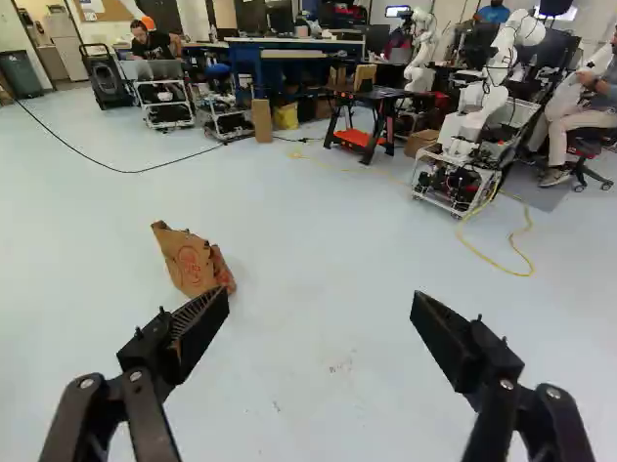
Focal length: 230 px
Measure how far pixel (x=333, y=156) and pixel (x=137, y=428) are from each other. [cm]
It's about 261.0cm.
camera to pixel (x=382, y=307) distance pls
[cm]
110.3cm.
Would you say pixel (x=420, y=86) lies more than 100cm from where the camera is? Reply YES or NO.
YES
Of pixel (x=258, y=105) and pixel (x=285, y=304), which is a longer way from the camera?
The more distant is pixel (x=258, y=105).
